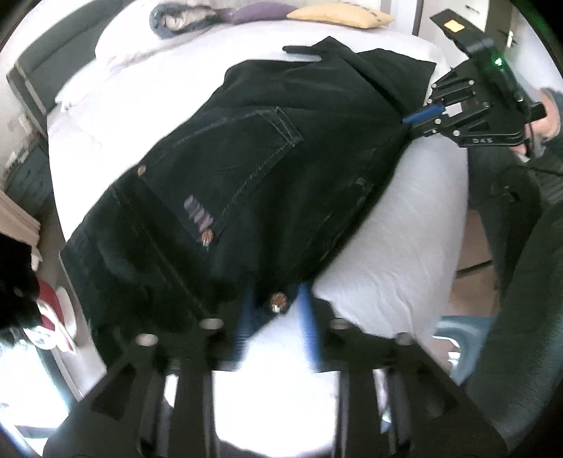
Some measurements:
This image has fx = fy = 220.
- I want the depth gap: how far behind the spot at x=380, y=352 is the spot at x=118, y=136?
1: 0.19 m
2: 0.27 m
- 2
- How far is the spot at x=202, y=71 from where the picture was taken?
1: 0.43 m
2: 0.84 m
3: 1.66 m
- 1
- Hey, which is nearer the camera, the spot at x=162, y=269 or the spot at x=97, y=185?
1: the spot at x=162, y=269
2: the spot at x=97, y=185
- 1
- In three-dimensional space, how far apart are the spot at x=162, y=269 and the spot at x=118, y=136?
1: 0.39 m
2: 0.27 m
- 1
- Can you tell how far the spot at x=123, y=278 is from the camera?
1: 0.10 m
2: 0.14 m
- 2
